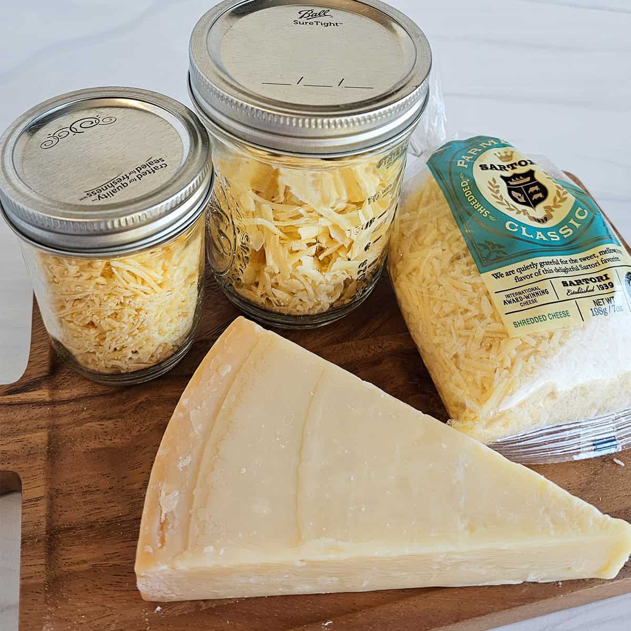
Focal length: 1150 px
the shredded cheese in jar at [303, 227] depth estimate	47.5 cm
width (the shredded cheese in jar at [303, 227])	7.7 cm
